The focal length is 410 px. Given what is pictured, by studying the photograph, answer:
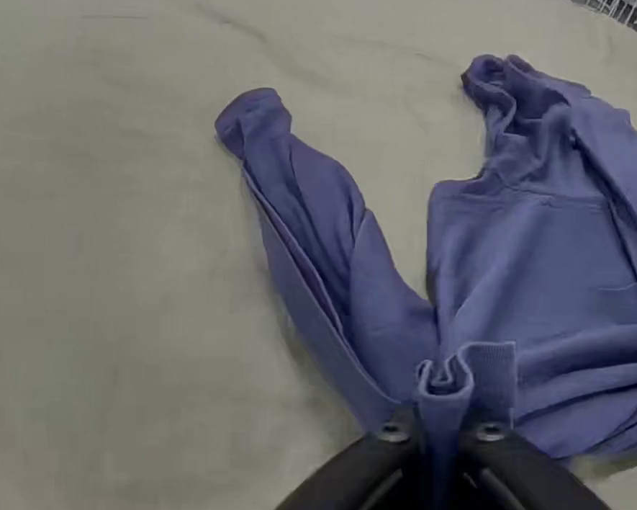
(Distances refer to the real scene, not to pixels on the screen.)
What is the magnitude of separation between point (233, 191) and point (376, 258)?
100 mm

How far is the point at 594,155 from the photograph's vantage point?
293 mm

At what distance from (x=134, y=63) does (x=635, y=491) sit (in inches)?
19.26

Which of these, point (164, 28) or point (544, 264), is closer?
point (544, 264)

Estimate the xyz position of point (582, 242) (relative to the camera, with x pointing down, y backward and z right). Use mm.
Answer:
(-7, -251, 188)

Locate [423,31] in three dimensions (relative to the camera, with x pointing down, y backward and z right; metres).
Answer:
(-0.296, -0.475, 0.125)

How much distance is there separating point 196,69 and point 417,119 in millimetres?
204

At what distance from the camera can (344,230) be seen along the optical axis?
233mm

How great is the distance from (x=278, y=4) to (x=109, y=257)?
41.3cm

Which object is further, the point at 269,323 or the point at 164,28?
the point at 164,28

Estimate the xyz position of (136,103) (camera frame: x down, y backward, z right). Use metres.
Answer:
(-0.115, -0.302, -0.152)

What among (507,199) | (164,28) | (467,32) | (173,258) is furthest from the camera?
(467,32)

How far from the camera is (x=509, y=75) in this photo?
371 mm

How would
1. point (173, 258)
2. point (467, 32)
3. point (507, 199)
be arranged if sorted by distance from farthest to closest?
1. point (467, 32)
2. point (507, 199)
3. point (173, 258)

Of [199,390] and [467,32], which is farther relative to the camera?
[467,32]

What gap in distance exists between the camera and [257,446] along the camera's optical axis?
16.4 cm

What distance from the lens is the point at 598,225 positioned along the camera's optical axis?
262mm

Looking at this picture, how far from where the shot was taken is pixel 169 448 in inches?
6.29

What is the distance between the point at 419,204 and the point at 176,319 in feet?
0.543

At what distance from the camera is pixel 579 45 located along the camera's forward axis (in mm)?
613

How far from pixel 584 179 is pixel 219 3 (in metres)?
0.471

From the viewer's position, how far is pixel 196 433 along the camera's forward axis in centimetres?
16.5

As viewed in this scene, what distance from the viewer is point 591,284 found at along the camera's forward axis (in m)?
0.221
